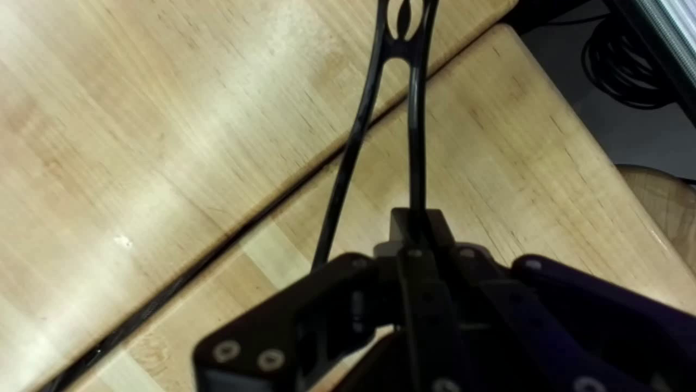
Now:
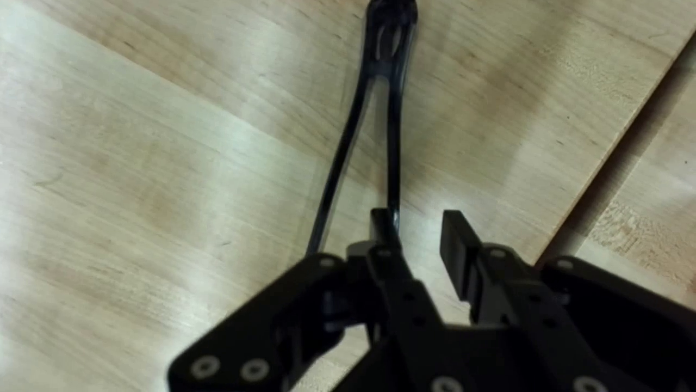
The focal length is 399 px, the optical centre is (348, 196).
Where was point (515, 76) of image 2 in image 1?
[91, 195]
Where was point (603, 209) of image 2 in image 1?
[144, 334]
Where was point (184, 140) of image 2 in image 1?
out of view
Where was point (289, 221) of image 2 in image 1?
out of view
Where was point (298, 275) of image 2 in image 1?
on the gripper
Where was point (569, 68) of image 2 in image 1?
[137, 207]
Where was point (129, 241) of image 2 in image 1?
out of view
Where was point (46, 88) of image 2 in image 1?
out of view
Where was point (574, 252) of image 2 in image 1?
[113, 361]
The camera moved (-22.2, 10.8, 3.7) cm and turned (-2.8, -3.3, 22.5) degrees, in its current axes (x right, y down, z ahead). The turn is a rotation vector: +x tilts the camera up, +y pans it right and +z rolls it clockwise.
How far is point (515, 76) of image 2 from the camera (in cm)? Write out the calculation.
Same point in image 1: (91, 195)
Lens distortion: small
Corrected for the turn = (91, 195) rotated by (2.8, 3.3, -22.5) degrees = (137, 267)
Shift in x = 137 - 515 = -378 px
Pixels from centre = 137 - 348 = -211 px
Depth = (focal length × move right - pixels from centre × move ahead) / shift = (399 × (-22.2) - (-211) × 3.7) / (-378) = (-8857.8 - (-780.7)) / (-378) = -8077.1 / (-378) = 21.4 cm
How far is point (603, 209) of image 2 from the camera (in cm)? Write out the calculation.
Same point in image 1: (144, 334)
Lens distortion: small
Corrected for the turn = (144, 334) rotated by (2.8, 3.3, -22.5) degrees = (236, 370)
Shift in x = 236 - 603 = -367 px
Pixels from centre = 236 - 348 = -112 px
Depth = (focal length × move right - pixels from centre × move ahead) / shift = (399 × (-22.2) - (-112) × 3.7) / (-367) = (-8857.8 - (-414.4)) / (-367) = -8443.4 / (-367) = 23.0 cm
